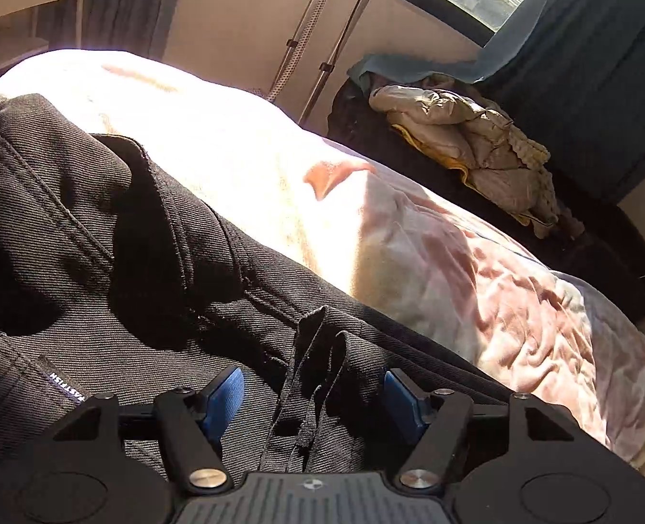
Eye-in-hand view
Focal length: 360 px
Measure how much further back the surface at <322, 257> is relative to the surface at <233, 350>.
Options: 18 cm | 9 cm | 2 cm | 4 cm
9 cm
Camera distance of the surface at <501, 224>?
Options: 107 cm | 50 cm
107 cm
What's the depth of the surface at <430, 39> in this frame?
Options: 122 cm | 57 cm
122 cm
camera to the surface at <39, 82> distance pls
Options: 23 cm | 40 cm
23 cm
